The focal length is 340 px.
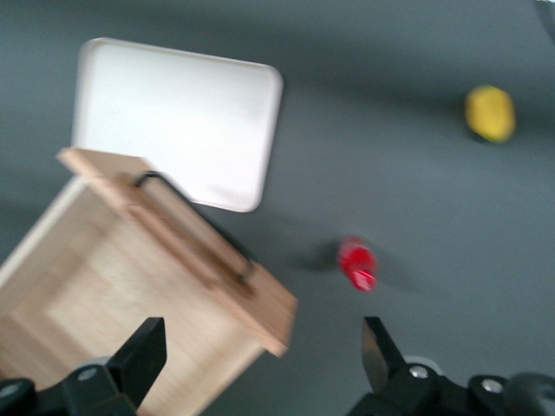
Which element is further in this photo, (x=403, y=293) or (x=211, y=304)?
(x=403, y=293)

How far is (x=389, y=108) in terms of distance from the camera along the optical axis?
57.9cm

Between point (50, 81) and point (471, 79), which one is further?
point (50, 81)

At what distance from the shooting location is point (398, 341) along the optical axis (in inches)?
24.89

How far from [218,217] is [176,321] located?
0.889 feet

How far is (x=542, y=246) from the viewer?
578 mm

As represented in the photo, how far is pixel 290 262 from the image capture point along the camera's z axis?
63.8 cm

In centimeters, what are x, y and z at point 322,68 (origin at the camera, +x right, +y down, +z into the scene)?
(7.1, -24.5, 58.4)

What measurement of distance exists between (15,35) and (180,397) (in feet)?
2.38

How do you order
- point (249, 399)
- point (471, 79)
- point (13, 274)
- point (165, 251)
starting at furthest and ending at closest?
point (249, 399)
point (471, 79)
point (13, 274)
point (165, 251)

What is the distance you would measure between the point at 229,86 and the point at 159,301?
15.61 inches

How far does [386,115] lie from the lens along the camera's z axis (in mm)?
581

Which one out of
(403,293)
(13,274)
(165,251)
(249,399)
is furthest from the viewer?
(249,399)

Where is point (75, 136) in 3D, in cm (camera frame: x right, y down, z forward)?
(-40.7, -14.2, 65.4)

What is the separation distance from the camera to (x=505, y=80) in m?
0.55

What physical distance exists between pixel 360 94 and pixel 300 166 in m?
0.16

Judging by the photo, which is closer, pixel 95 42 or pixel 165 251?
pixel 165 251

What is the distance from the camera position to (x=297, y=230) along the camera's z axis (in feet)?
2.06

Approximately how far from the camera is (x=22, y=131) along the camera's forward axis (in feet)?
2.18

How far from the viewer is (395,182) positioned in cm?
59.4

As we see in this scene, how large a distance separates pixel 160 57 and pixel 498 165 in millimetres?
631

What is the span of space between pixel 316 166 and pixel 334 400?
46.8 centimetres

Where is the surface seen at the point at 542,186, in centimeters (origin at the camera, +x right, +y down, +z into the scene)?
(44.6, -3.7, 56.5)
